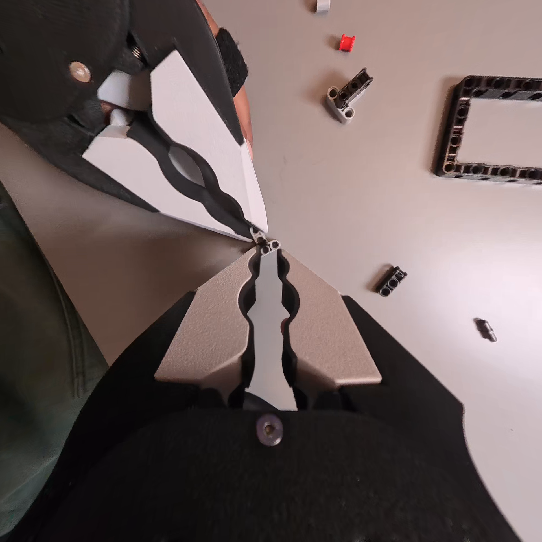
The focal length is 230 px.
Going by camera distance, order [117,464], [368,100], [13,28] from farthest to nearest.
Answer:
[368,100], [13,28], [117,464]

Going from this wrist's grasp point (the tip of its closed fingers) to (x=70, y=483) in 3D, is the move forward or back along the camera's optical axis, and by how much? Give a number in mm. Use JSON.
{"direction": "back", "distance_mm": 108}

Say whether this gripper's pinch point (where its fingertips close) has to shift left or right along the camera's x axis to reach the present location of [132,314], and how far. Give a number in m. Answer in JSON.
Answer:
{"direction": "left", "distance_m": 0.120}

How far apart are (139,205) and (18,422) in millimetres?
199

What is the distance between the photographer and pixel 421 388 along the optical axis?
0.061m

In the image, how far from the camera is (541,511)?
179mm

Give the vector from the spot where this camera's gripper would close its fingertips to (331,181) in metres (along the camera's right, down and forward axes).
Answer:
(0.043, -0.049, 0.009)

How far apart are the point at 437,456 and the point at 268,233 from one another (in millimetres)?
146

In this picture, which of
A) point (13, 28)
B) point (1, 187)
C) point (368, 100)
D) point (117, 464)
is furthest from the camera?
point (1, 187)

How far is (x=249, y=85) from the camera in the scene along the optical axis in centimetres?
15.8

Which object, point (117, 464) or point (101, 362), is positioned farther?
point (101, 362)

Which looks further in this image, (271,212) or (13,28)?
(271,212)

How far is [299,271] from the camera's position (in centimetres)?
11.0

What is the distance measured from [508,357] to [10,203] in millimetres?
418

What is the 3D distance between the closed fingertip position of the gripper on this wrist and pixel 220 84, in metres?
0.088

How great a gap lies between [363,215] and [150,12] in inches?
5.72

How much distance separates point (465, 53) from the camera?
0.141m

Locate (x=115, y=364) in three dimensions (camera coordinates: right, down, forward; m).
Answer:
(-0.046, 0.028, 0.067)

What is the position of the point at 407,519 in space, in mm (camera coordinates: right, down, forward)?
(23, 42, 39)

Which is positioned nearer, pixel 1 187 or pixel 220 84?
pixel 220 84

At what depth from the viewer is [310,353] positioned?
7.1 cm

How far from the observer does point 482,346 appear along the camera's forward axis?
0.545 feet

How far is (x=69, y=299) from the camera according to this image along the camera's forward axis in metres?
0.209

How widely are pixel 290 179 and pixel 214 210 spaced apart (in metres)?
0.061

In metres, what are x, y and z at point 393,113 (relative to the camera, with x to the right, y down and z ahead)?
(0.081, -0.104, 0.151)

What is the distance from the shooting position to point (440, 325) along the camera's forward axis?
0.168m

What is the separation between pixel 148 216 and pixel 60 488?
172 millimetres
